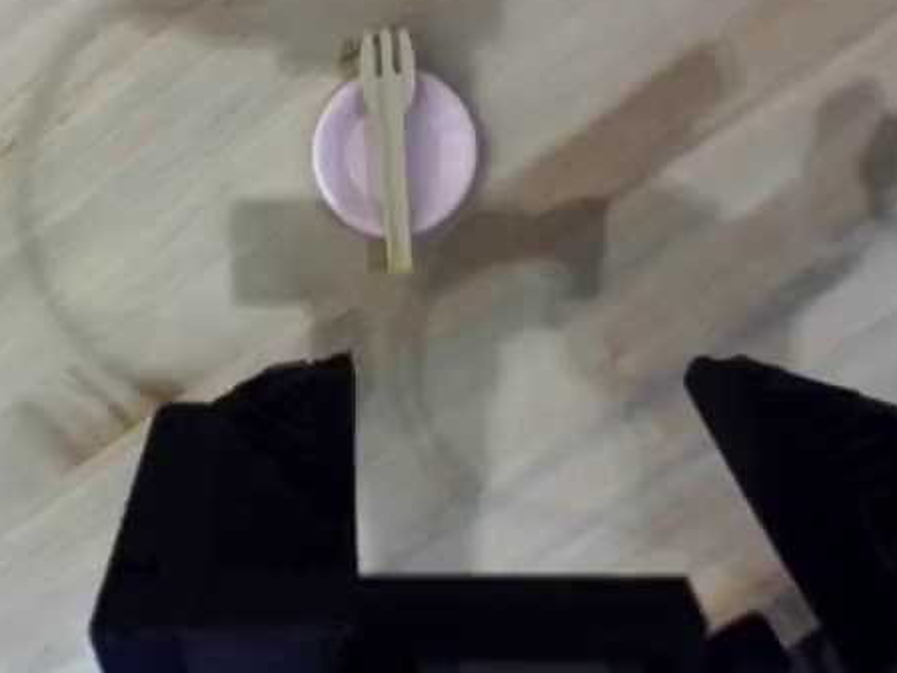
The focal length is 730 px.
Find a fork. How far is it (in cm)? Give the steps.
Pixel: (388, 146)
Edges: (386, 26), (386, 250)
Size in the image = 250 - 26 = 224 px
Real size: about 10.5 cm
Distance = focal length * real size / size in the image = 730 * 10.5 / 224 = 34.2 cm
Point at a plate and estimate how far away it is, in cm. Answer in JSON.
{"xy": [434, 154], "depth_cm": 35.3}
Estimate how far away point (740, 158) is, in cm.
37.6
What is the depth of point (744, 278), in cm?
39.4
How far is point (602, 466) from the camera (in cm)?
41.5
